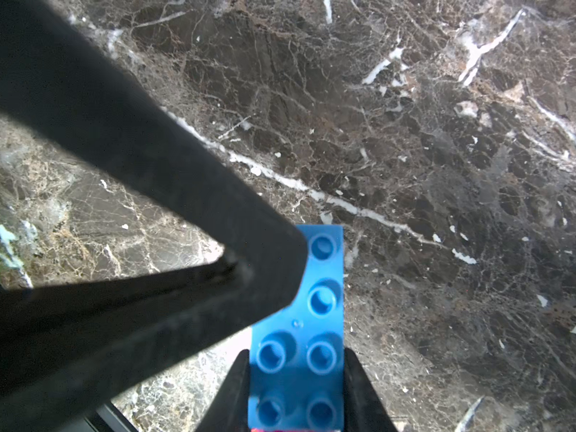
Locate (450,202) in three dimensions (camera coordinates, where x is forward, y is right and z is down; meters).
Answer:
(0.176, 0.119, -0.009)

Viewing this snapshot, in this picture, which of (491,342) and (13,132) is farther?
(13,132)

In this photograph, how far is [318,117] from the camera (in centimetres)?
19.1

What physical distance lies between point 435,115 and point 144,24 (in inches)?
9.80

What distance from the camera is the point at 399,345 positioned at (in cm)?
16.9

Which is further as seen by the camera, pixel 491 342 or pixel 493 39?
pixel 493 39

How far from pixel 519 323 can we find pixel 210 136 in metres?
0.26

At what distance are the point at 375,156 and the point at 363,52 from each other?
0.08 metres

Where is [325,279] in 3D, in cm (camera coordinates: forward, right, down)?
(7.7, 1.2, 1.9)

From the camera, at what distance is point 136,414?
0.18 metres

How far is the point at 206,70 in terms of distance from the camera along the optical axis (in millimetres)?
203

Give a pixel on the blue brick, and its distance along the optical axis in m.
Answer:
(309, 336), 0.076 m

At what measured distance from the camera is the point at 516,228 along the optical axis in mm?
170

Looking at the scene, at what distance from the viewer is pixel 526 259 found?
0.17 m

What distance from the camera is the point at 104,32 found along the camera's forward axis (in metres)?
0.21

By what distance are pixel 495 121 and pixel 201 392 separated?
0.29 meters

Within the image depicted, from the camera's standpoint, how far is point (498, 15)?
7.35 inches
